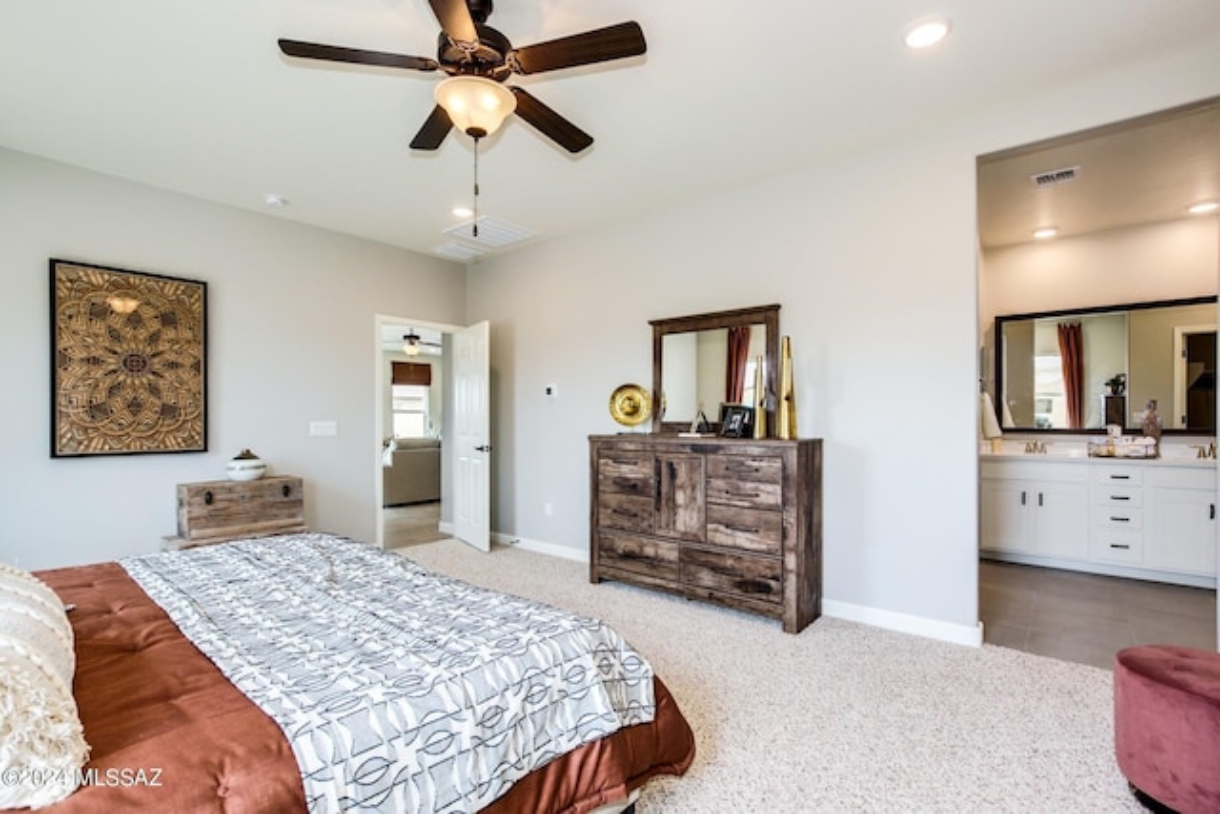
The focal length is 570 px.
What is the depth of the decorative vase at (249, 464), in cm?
408.2
